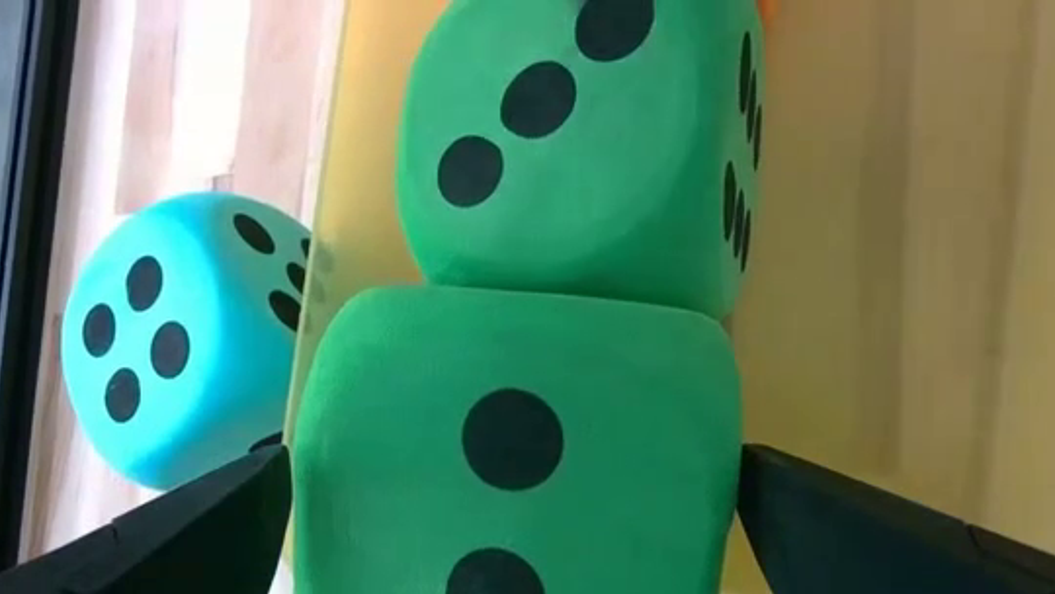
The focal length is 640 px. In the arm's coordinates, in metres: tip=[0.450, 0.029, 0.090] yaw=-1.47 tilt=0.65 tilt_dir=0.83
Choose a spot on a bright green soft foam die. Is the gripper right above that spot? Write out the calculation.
Bright green soft foam die: pixel (512, 516)
Spot straight below the gripper: (517, 468)
Error right in the picture ≈ 0.001 m
Error up in the picture ≈ -0.007 m
Picture right, in the arm's axes = (cos(yaw), sin(yaw)) = (cos(-1.47), sin(-1.47)) = (0.101, -0.995)
Picture up, in the arm's axes = (-sin(yaw), cos(yaw)) = (0.995, 0.101)
Move = error right × picture right + error up × picture up = 0.001 × (0.101, -0.995) + (-0.007) × (0.995, 0.101) = (-0.007, -0.002) m
Goal = tip + move = (0.450, 0.029) + (-0.007, -0.002) = (0.443, 0.027) m
Distance to move = √((-0.007)² + (-0.002)²) = 0.007 m
Lined up (within 0.02 m)? 0.007 < 0.02, so yes
